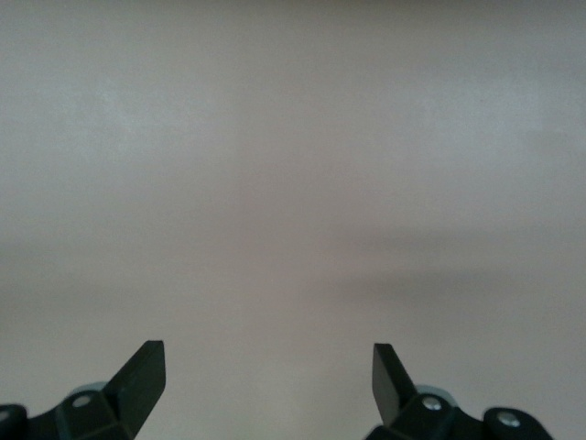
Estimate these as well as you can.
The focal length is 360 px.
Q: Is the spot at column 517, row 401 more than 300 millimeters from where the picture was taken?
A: yep
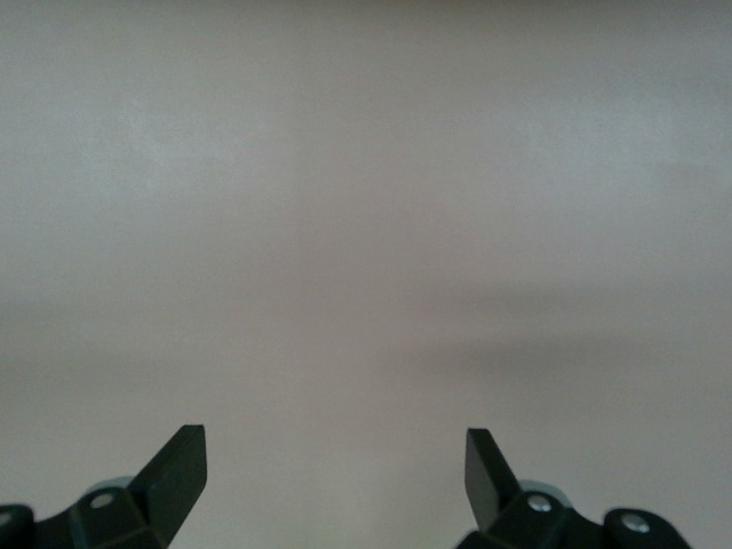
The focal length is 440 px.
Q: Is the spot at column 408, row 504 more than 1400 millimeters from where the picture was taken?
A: nope
